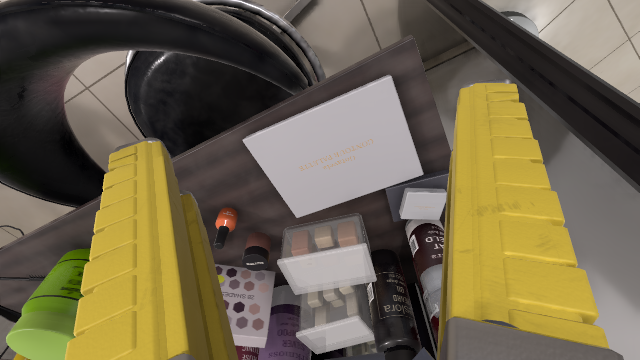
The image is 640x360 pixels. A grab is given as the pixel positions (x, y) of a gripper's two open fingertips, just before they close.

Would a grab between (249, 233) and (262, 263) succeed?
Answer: Yes

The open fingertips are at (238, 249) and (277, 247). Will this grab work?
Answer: Yes

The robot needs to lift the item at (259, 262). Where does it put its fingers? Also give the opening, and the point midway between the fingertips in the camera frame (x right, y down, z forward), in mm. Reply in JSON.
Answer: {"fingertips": [[238, 245], [276, 251]], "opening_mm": 64, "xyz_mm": [-106, 117, 547]}

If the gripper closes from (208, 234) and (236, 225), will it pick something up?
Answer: Yes

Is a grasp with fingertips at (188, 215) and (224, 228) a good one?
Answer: No

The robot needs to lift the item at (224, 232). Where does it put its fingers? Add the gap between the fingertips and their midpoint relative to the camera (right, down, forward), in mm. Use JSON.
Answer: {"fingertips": [[206, 223], [241, 234]], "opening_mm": 54, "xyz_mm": [-147, 75, 488]}

